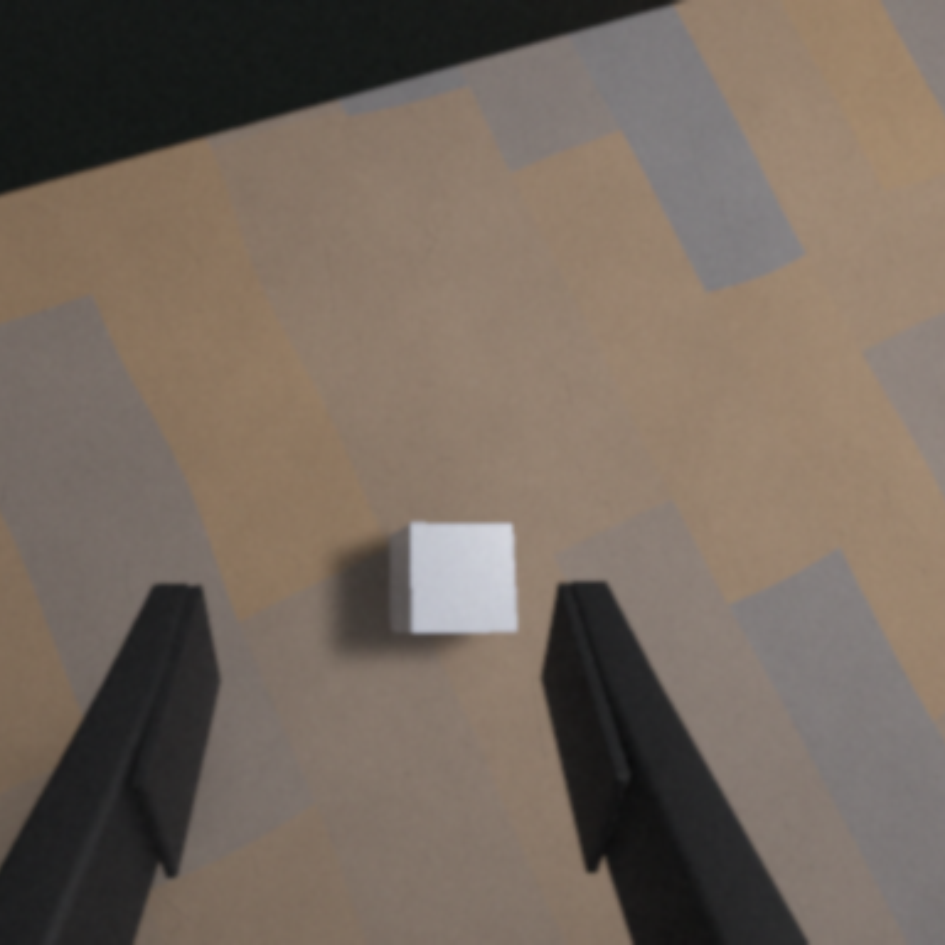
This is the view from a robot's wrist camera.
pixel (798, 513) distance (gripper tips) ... 20.1 centimeters.
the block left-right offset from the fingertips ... Right: 2.0 centimeters.
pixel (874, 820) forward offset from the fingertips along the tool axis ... 4.9 centimeters.
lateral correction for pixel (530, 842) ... Right.
